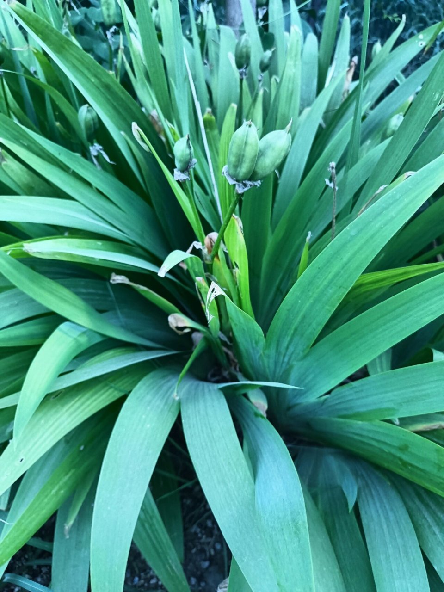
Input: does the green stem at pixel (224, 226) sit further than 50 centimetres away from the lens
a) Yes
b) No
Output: b
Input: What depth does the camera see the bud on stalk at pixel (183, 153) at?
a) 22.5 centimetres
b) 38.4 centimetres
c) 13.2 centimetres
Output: b
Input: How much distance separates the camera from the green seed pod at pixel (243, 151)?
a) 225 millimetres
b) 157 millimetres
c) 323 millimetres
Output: c
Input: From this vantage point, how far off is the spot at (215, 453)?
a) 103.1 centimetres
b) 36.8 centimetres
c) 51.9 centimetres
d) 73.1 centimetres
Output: b
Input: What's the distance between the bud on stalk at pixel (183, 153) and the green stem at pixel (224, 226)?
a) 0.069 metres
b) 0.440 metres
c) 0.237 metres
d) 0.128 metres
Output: a
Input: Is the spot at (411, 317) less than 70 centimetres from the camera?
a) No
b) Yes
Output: b
